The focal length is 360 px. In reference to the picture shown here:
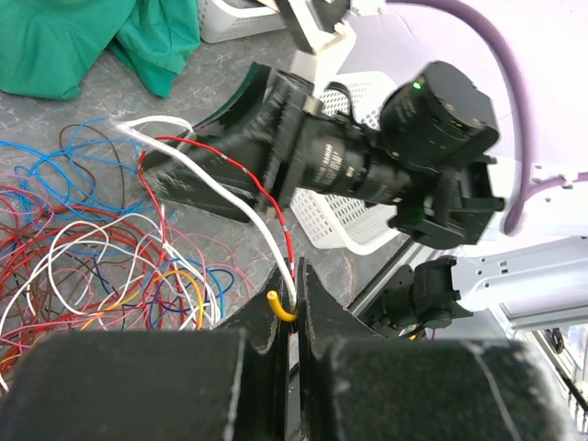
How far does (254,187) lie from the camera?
24.2cm

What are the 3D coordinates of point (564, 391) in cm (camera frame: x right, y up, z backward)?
(60.5, -38.8, -81.2)

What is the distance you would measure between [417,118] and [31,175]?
395 mm

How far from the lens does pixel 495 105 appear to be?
65.0 cm

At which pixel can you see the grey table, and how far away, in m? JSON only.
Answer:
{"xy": [216, 78], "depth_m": 0.585}

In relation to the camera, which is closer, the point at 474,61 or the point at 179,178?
the point at 179,178

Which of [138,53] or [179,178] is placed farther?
[138,53]

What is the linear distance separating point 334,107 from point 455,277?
1.197ft

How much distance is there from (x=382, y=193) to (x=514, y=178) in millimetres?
110

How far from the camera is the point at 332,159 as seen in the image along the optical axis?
0.253m

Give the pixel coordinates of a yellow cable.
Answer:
(276, 307)

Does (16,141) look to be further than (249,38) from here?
No

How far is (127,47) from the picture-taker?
467mm

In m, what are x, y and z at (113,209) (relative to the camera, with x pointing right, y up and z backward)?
(-0.216, 0.015, -0.415)

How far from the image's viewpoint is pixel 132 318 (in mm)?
383

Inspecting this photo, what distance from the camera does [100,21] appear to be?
436 millimetres

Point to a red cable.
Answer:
(263, 190)

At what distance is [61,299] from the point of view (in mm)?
350

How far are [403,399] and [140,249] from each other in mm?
431

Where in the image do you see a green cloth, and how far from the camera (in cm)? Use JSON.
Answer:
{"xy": [84, 42], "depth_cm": 43.2}

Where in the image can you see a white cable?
(208,179)

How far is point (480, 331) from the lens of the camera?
0.724 meters
